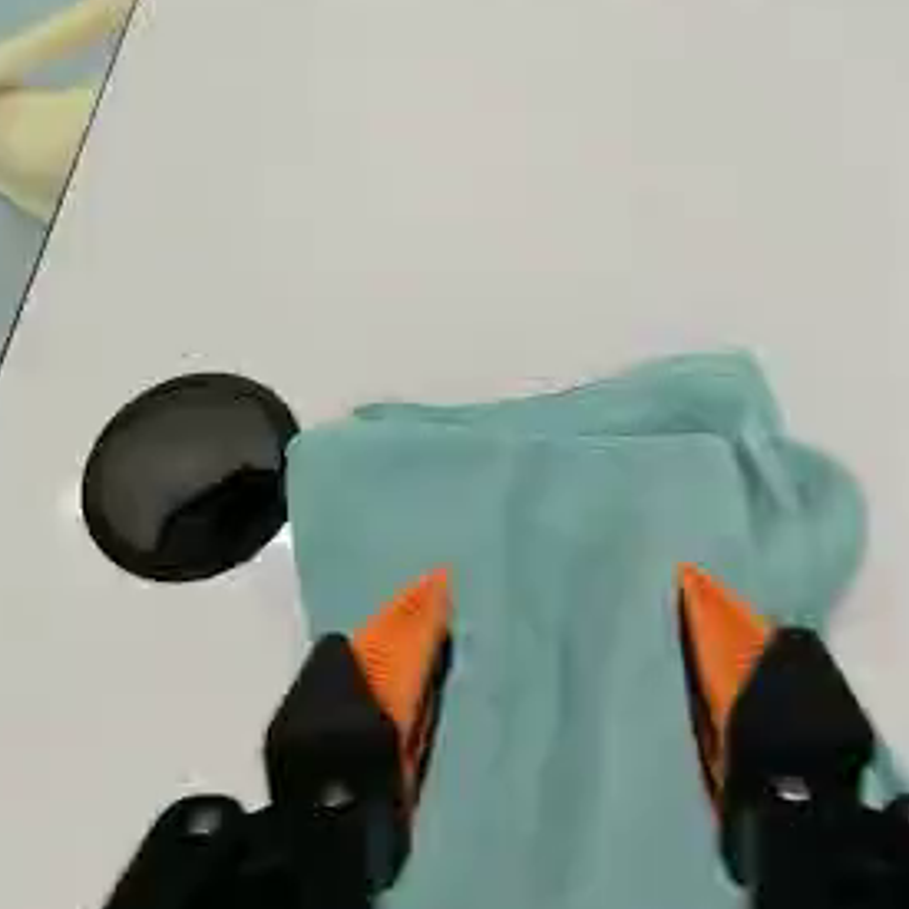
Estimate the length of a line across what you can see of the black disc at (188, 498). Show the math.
Actual span ≈ 8.8 cm
Edges: (188, 375), (188, 580)
Apparent span = 580 − 375 = 205 px
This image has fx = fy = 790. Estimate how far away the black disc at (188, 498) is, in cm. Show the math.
Depth = focal length × actual span ÷ apparent span = 790 × 8.8 ÷ 205 = 33.9 cm
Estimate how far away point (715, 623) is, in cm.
16.6
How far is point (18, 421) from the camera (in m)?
0.33
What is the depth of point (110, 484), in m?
0.32
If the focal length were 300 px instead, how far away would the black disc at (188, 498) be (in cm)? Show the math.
Depth = focal length × actual span ÷ apparent span = 300 × 8.8 ÷ 205 = 12.9 cm
